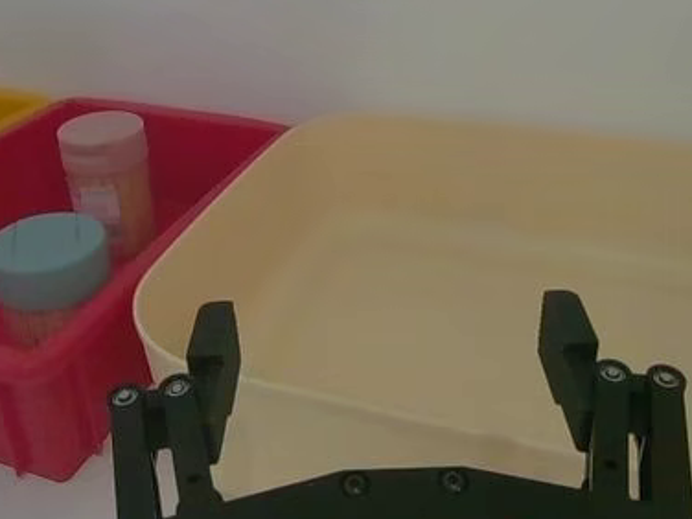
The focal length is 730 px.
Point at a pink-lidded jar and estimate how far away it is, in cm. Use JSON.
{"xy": [102, 144], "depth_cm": 40.9}
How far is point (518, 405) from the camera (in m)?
0.346
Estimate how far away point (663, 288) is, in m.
0.420
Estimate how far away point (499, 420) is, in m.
0.339
